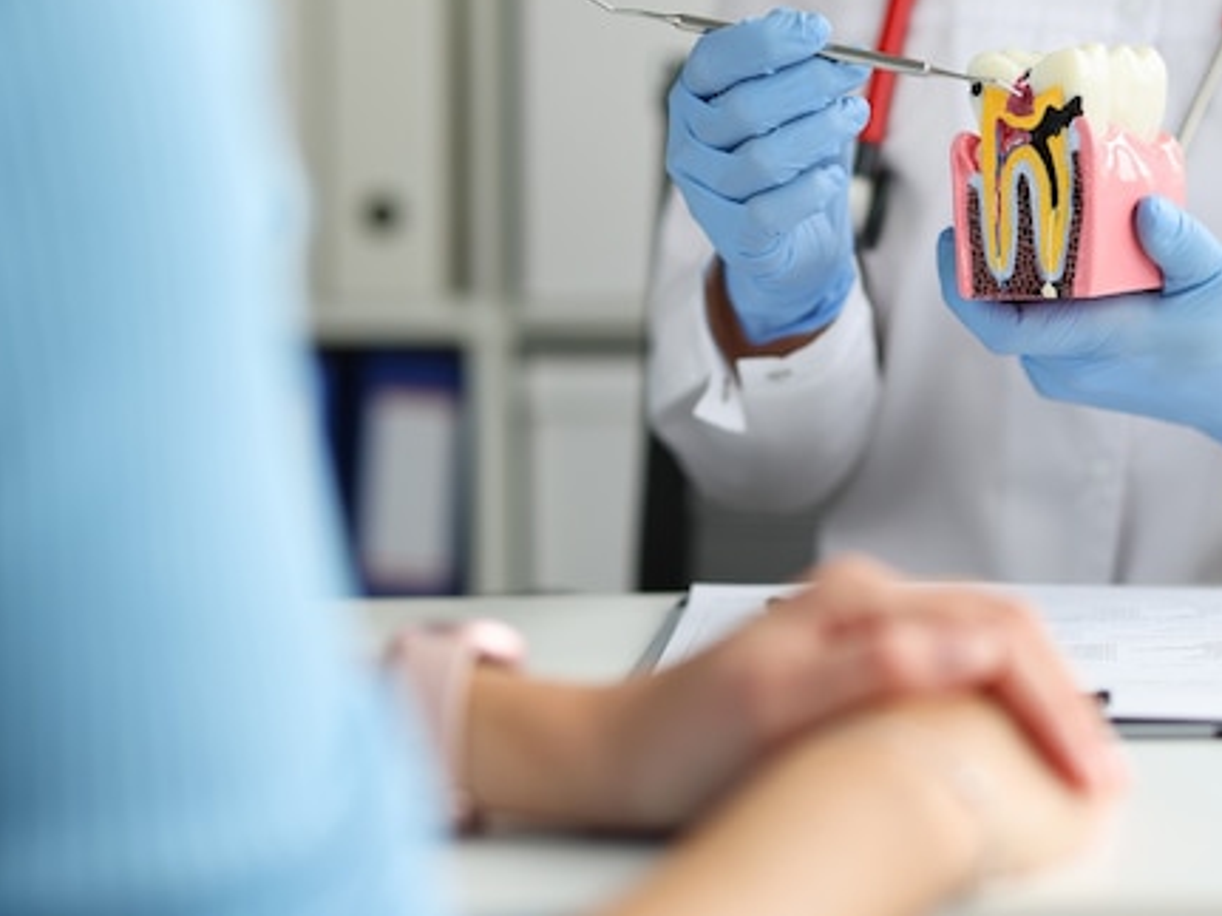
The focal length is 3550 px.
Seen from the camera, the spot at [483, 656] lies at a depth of 107 cm.
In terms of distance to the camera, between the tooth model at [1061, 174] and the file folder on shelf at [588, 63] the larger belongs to the file folder on shelf.
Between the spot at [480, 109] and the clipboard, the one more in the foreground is the clipboard.
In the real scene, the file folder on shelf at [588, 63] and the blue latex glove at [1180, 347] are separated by 85 cm, point to point.
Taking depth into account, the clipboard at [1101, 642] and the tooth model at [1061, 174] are 17 cm apart.
